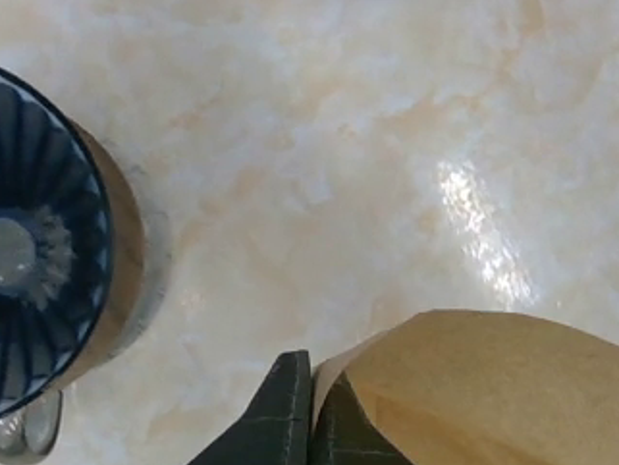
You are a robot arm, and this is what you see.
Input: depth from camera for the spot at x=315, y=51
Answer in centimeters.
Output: 36.0 cm from the camera.
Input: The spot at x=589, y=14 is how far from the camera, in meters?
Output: Roughly 0.375 m from the viewpoint.
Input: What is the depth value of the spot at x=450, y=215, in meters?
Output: Depth: 0.362 m.
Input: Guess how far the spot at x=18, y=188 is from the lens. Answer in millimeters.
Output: The depth is 246 mm.
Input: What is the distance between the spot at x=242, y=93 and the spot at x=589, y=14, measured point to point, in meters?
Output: About 0.175 m apart.
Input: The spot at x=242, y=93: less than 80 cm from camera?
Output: yes
